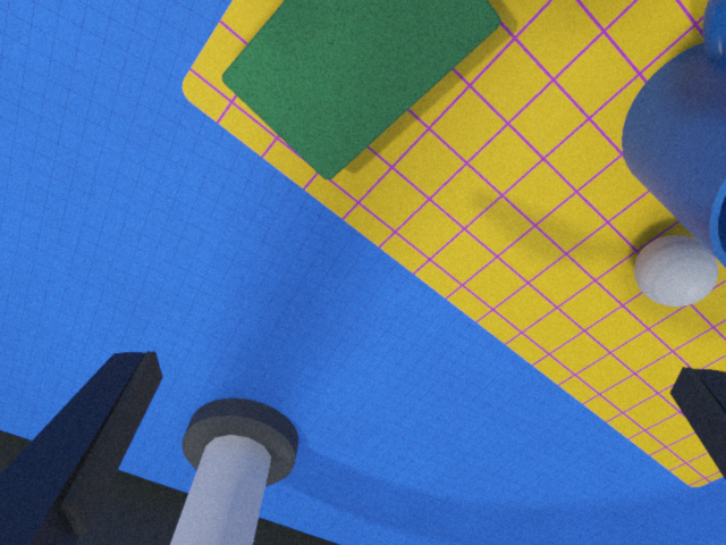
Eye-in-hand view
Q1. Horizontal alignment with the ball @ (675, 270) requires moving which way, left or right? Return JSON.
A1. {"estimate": "right"}

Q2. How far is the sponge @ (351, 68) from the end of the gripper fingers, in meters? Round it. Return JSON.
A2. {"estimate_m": 0.17}

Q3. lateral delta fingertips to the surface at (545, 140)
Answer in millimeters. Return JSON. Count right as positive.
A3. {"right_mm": 80}

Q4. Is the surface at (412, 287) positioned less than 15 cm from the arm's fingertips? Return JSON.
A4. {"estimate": false}

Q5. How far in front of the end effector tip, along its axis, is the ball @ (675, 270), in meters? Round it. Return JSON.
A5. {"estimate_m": 0.15}

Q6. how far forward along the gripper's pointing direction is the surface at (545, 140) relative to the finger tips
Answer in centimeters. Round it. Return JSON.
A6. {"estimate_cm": 19}

